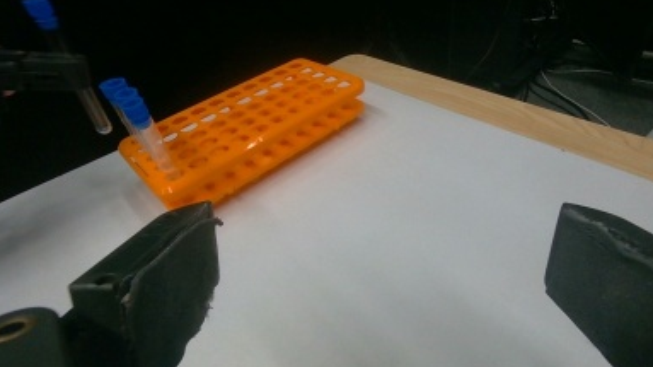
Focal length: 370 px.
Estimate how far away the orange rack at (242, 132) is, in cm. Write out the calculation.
True span ~ 23.9 cm
Opposite edges: (144, 182), (361, 82)
Apparent span = sqrt((361 - 144)**2 + (182 - 82)**2) = 239 px
Distance from the camera = focal length * true span / apparent span = 370 * 23.9 / 239 = 37.0 cm
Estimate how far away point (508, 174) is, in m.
0.337
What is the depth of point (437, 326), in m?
0.240
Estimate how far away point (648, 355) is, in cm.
6.5
